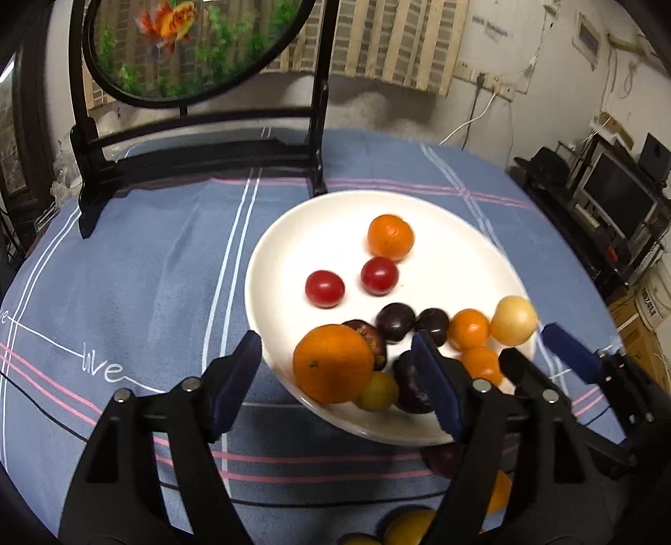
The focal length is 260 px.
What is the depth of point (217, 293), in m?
0.202
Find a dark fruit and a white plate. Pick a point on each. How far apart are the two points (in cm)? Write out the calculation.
Dark fruit: pixel (394, 320), depth: about 17.5 cm
White plate: pixel (453, 269), depth: about 24.8 cm
Offset in the image plane: about 8.8 cm
Depth offset = 24.8 - 17.5 = 7.3 cm
Distance = sqrt(offset in the image plane^2 + depth offset^2) = sqrt(8.8^2 + 7.3^2) = 11.4 cm
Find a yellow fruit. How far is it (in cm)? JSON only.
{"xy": [381, 394], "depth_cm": 13.2}
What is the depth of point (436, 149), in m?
0.453
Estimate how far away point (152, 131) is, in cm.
23.2
